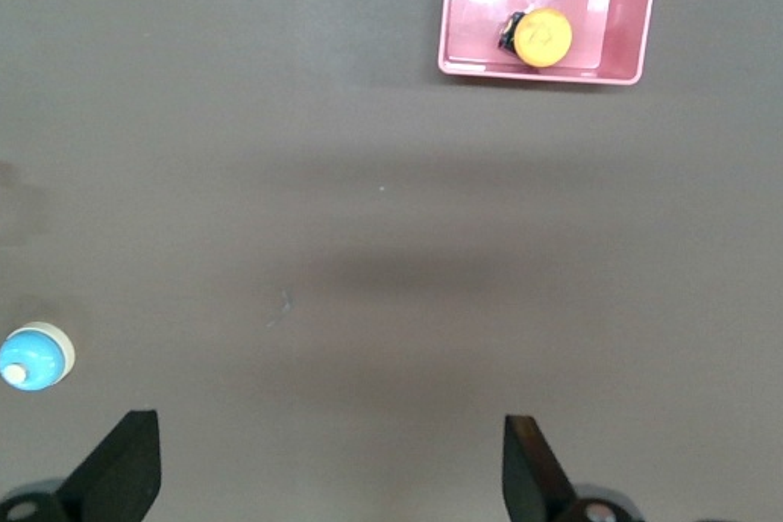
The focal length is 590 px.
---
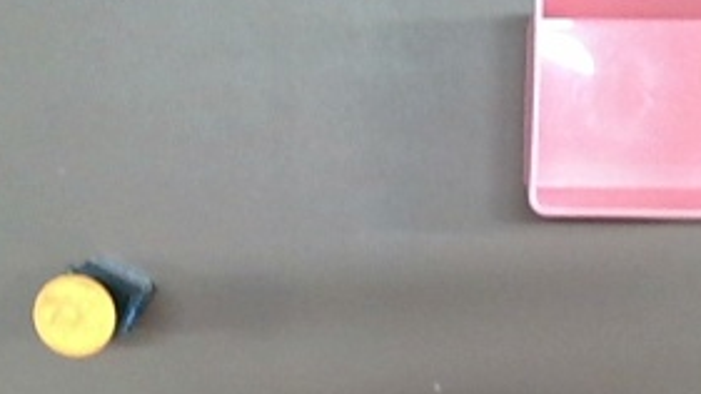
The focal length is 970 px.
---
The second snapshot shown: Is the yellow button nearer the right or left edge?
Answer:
Left
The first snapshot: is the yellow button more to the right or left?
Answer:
Right
